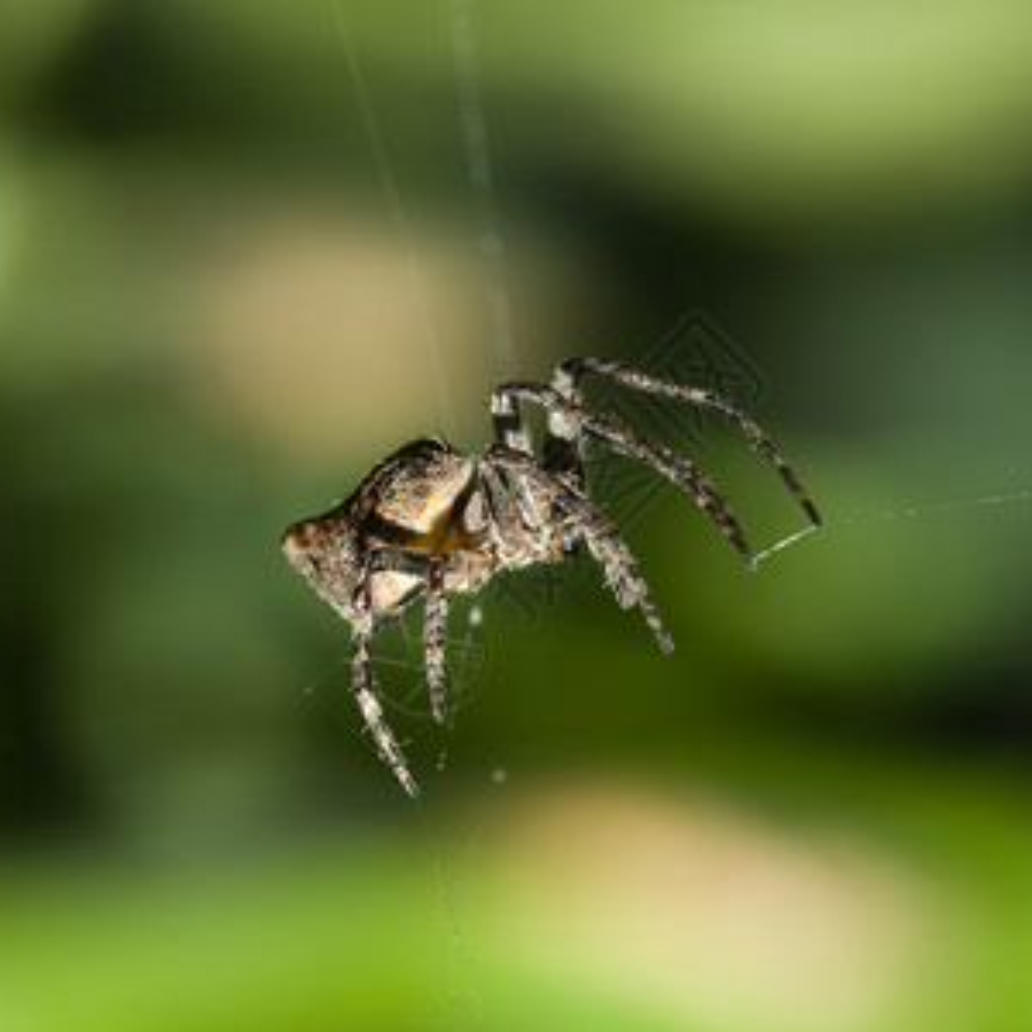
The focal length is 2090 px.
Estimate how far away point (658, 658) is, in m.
0.06
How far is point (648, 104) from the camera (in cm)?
6.7
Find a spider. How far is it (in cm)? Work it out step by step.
Position in the image: (497, 524)
Edges: (325, 593), (744, 414)
Size in pixels = sqrt((744 - 325)^2 + (593 - 414)^2) = 456 px
True size: about 1.3 cm
Depth = focal length * true size / size in pixels = 2090 * 1.3 / 456 = 6.0 cm
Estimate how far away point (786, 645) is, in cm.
6.0
